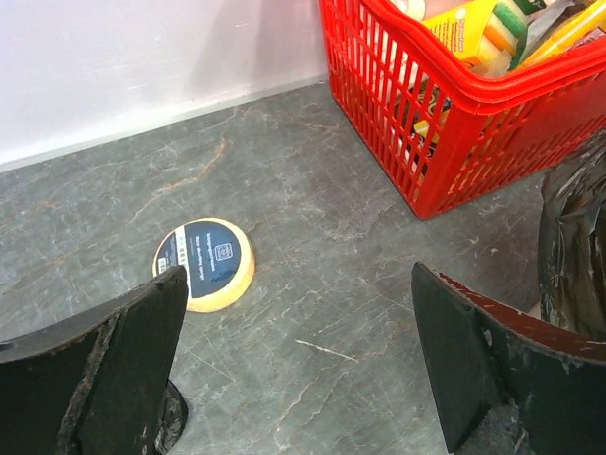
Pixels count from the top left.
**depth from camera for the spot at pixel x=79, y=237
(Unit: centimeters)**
Somewhere near 49.3 cm.

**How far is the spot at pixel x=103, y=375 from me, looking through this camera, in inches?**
3.4 in from the camera.

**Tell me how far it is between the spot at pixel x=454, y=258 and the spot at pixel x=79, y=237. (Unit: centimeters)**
Estimated: 46.6 cm.

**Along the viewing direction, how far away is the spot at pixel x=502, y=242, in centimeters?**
Depth: 46.4 cm.

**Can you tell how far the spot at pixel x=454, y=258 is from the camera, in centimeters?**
Its depth is about 45.6 cm.

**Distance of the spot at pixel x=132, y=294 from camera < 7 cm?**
No.

